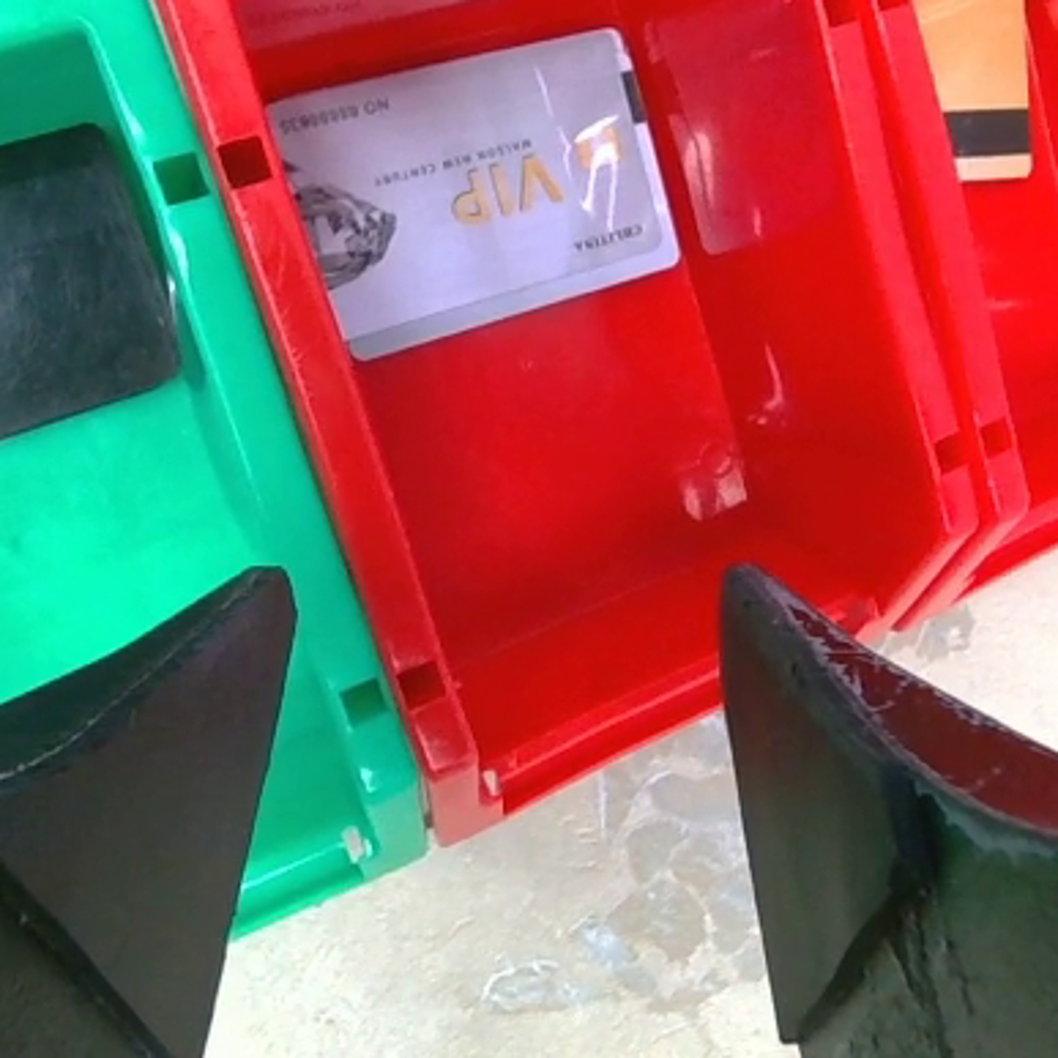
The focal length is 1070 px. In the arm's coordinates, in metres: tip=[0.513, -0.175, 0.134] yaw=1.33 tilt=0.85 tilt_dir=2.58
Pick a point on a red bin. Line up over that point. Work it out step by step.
Red bin: pixel (550, 477)
Spot straight below the gripper: (367, 500)
Error right in the picture: about 0.045 m
Error up in the picture: about 0.005 m
Picture right, in the arm's axes = (cos(yaw), sin(yaw)) = (cos(1.33), sin(1.33)) = (0.238, 0.971)
Picture up, in the arm's axes = (-sin(yaw), cos(yaw)) = (-0.971, 0.238)
Move = error right * picture right + error up * picture up = 0.045 * (0.238, 0.971) + 0.005 * (-0.971, 0.238) = (0.006, 0.045) m
New position = tip + move = (0.513, -0.175) + (0.006, 0.045) = (0.519, -0.130) m
Distance to move = sqrt(0.006^2 + 0.045^2) = 0.045 m
Lined up before the move (within 0.02 m)? 0.045 >= 0.02, so no
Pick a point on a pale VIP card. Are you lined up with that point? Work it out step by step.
Pale VIP card: pixel (477, 190)
Spot straight below the gripper: (367, 500)
Error right in the picture: about 0.025 m
Error up in the picture: about 0.073 m
Picture right, in the arm's axes = (cos(yaw), sin(yaw)) = (cos(1.33), sin(1.33)) = (0.238, 0.971)
Picture up, in the arm's axes = (-sin(yaw), cos(yaw)) = (-0.971, 0.238)
Move = error right * picture right + error up * picture up = 0.025 * (0.238, 0.971) + 0.073 * (-0.971, 0.238) = (-0.065, 0.042) m
New position = tip + move = (0.513, -0.175) + (-0.065, 0.042) = (0.448, -0.133) m
Distance to move = sqrt((-0.065)^2 + 0.042^2) = 0.077 m
Lined up (within 0.02 m)? 0.077 >= 0.02, so no
